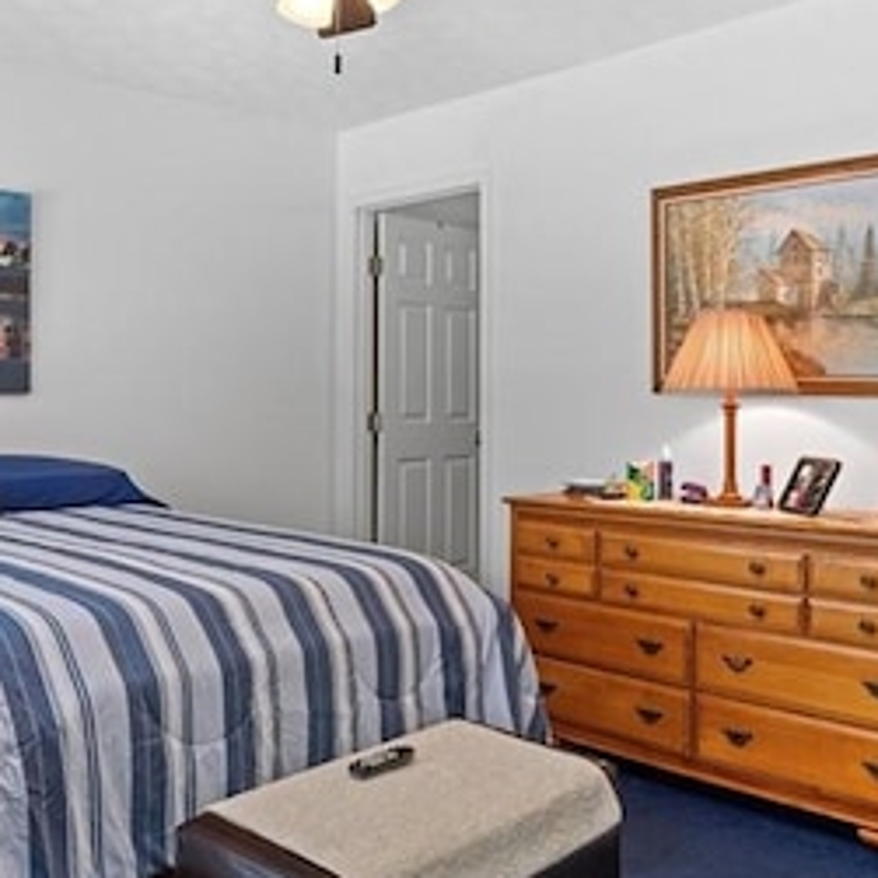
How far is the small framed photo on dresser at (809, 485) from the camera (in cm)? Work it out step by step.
Edge pixels: (822, 456), (793, 514)
Physical size ~ 19.4 cm
Size in pixels = sqrt((822 - 793)**2 + (514 - 456)**2) = 65 px
Focal length ~ 1060 px
Depth = focal length * physical size / size in pixels = 1060 * 19.4 / 65 = 316.4 cm
